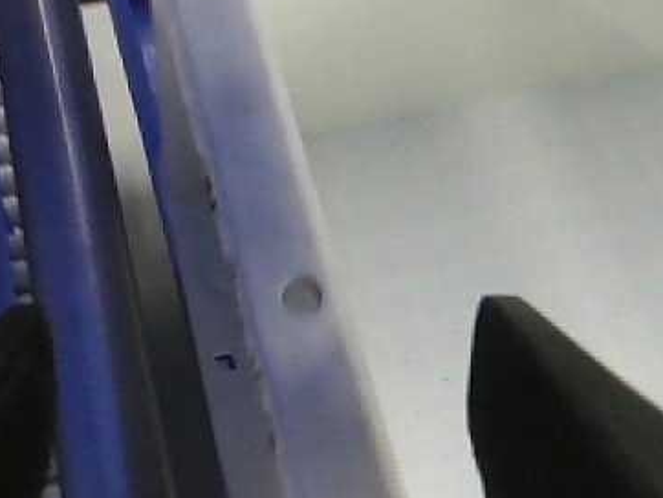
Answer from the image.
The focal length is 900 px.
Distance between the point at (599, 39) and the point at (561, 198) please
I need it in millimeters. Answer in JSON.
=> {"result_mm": 70}
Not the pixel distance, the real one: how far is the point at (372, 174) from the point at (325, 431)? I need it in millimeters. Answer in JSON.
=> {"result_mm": 265}
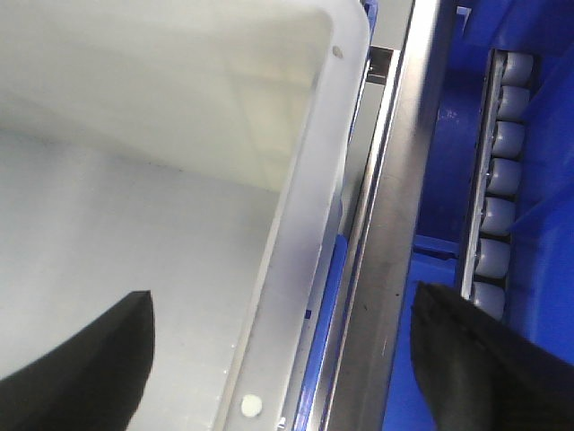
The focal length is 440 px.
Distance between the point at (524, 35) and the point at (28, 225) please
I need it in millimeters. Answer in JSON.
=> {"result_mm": 467}
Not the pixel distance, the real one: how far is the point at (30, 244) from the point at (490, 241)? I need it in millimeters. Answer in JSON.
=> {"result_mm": 380}
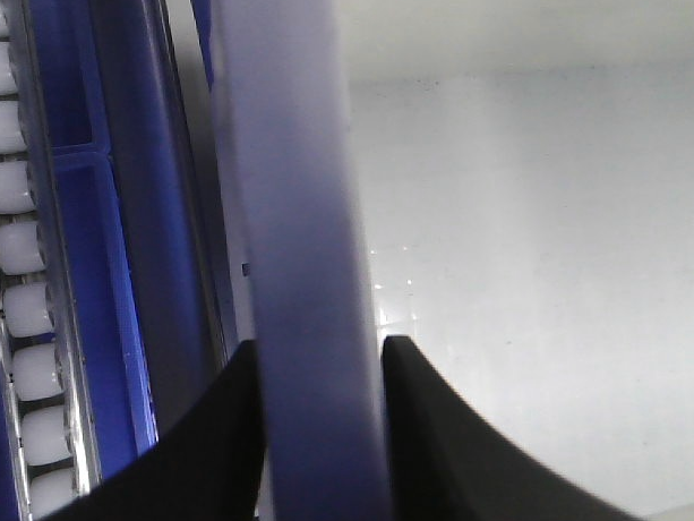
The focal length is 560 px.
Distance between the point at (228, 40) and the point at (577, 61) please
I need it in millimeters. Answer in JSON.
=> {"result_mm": 272}
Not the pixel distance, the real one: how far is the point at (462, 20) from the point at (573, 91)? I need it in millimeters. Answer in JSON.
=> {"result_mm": 109}
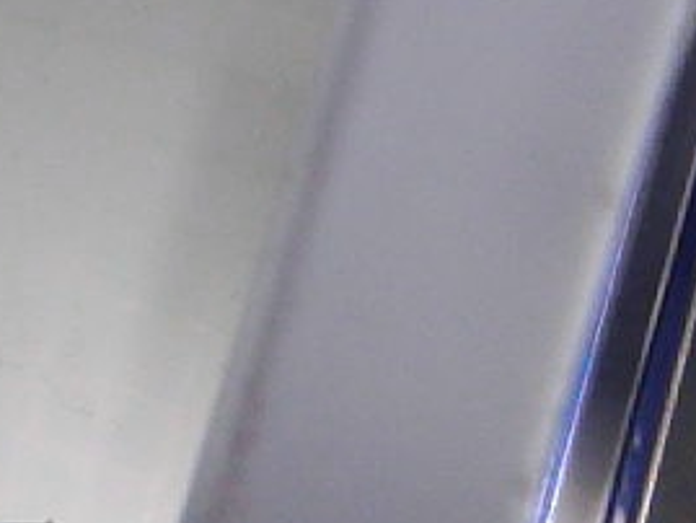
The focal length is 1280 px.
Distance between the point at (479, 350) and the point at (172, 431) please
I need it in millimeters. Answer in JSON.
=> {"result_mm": 211}
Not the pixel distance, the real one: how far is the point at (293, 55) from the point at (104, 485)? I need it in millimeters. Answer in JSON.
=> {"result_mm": 104}
